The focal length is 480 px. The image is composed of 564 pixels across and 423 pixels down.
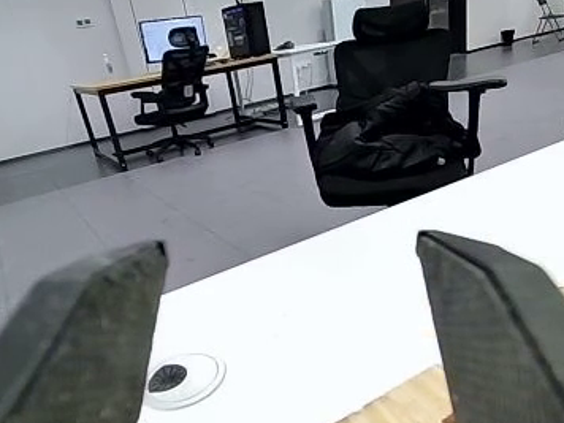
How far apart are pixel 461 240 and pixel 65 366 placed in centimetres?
6.6

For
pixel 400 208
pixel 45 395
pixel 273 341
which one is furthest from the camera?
pixel 400 208

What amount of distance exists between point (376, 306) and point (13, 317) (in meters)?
0.41

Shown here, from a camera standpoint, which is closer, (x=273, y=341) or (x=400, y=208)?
(x=273, y=341)

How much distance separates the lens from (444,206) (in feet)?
2.06

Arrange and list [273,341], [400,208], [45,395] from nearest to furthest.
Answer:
[45,395]
[273,341]
[400,208]

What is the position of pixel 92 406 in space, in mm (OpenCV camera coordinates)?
(-27, 28, 66)

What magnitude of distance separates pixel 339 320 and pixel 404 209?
0.847 ft

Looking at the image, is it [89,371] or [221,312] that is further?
[221,312]

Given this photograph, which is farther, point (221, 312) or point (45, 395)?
point (221, 312)

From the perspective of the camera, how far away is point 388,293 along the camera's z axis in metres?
0.46

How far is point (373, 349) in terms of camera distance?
1.265 feet

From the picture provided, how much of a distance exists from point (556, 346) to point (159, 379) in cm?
35.9

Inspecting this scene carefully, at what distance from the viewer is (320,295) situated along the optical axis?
0.47 m

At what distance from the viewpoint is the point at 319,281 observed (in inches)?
19.36

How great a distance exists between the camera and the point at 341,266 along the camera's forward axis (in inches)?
20.21

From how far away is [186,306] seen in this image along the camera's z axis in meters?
0.46

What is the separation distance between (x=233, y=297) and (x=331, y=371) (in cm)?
14.1

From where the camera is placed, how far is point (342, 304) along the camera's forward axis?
0.45 metres

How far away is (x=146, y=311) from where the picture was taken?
3.45 inches

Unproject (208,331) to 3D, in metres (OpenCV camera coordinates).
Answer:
(-0.066, 0.108, 0.421)

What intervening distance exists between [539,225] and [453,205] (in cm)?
10.5

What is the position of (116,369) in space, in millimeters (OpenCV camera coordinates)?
(-26, 25, 73)
